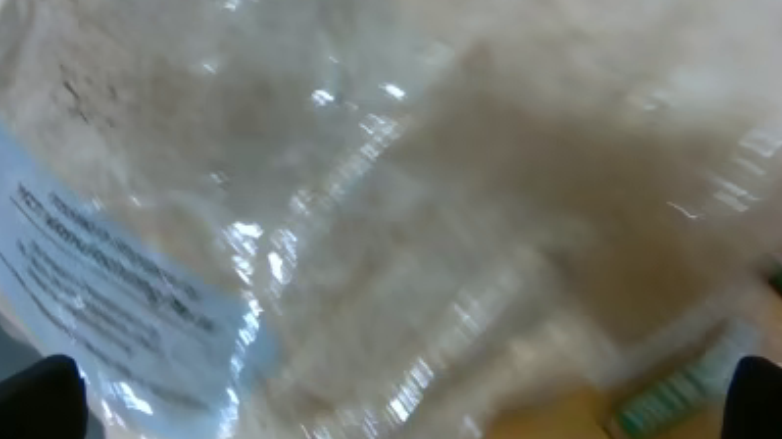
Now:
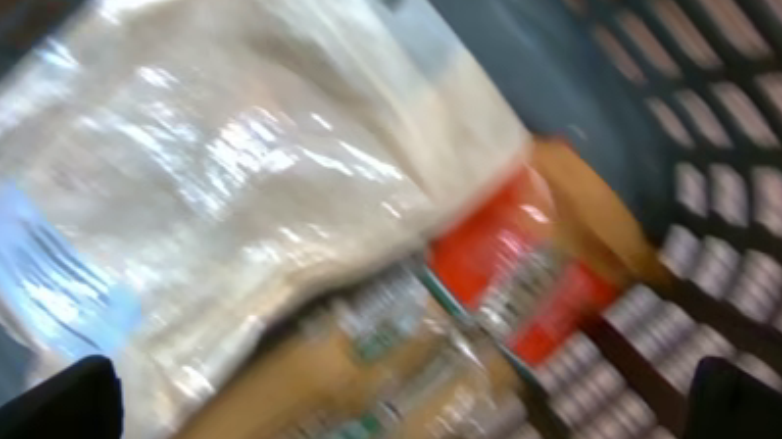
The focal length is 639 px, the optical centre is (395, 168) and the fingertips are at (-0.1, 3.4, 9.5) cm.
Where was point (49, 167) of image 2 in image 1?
[45, 79]
